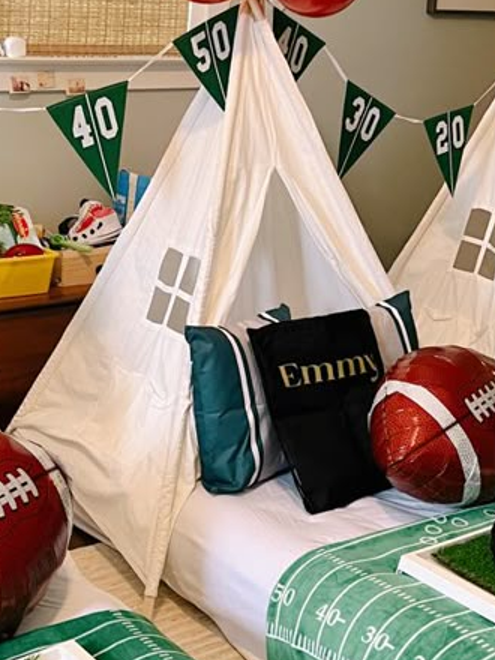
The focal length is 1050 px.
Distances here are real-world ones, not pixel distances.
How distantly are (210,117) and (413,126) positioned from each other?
1952 mm

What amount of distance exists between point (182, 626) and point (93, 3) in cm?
224

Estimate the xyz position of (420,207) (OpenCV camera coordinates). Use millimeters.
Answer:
(767, -547, 4755)

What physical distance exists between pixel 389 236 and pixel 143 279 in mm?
1997

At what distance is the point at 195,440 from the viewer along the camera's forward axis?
264 cm

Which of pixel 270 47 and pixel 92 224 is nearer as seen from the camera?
pixel 270 47

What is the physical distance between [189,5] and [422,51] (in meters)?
1.15

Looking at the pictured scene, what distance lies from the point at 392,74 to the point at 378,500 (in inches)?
95.4

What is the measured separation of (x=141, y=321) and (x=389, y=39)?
212 cm

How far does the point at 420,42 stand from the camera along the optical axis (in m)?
4.52

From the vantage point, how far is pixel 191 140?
2.90 metres

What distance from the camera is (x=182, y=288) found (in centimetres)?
281

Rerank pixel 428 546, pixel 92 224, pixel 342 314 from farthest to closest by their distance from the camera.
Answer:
pixel 92 224, pixel 342 314, pixel 428 546

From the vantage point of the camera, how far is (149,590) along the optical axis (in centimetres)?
254

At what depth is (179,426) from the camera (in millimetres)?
2646

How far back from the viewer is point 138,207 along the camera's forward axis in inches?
116

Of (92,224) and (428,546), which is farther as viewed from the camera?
(92,224)

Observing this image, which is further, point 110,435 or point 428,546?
point 110,435

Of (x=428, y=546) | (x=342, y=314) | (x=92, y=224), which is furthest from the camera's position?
(x=92, y=224)

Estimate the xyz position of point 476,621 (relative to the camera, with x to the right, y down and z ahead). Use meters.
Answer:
(0.43, 0.55, 2.02)

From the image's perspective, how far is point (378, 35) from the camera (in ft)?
14.3

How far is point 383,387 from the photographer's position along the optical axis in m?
2.53

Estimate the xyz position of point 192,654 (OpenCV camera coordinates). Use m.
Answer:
(-0.13, 0.74, 2.40)
